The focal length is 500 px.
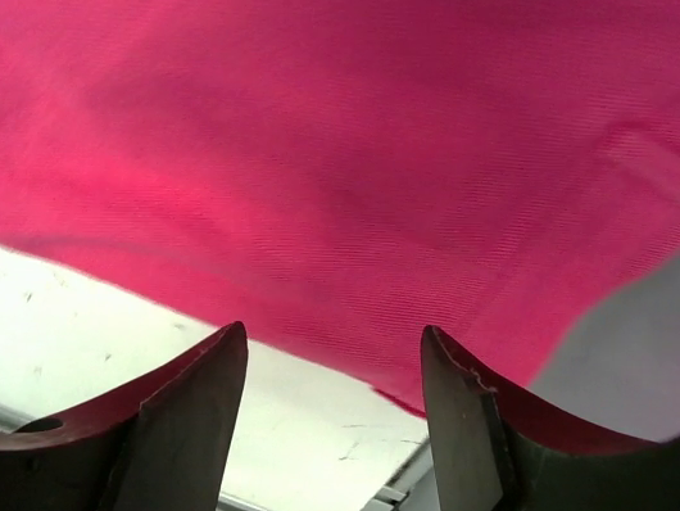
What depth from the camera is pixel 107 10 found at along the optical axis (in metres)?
0.167

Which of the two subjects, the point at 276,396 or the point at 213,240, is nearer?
the point at 213,240

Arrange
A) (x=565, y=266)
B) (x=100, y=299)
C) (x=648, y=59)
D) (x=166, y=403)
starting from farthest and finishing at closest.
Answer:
(x=100, y=299)
(x=565, y=266)
(x=648, y=59)
(x=166, y=403)

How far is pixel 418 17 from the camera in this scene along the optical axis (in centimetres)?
15.5

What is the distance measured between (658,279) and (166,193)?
20.5 cm

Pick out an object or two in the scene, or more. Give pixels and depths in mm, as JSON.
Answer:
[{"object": "fabric", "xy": [367, 120], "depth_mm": 176}]

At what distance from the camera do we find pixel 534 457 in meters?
0.061

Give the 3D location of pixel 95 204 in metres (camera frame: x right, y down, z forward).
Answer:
(-0.098, -0.020, 0.205)

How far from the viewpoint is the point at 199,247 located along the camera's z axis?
0.680ft

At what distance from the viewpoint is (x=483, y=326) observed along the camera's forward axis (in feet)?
0.690

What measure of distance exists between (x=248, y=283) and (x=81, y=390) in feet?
0.538

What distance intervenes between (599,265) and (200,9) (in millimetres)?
170

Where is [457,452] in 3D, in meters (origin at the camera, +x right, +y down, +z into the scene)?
(0.024, 0.041, 0.102)

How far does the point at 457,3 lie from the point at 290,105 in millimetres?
62

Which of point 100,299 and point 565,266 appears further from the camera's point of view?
point 100,299

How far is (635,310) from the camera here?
21.2 cm

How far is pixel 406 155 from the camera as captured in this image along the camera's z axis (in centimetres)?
18.1

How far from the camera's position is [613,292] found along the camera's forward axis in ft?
0.684
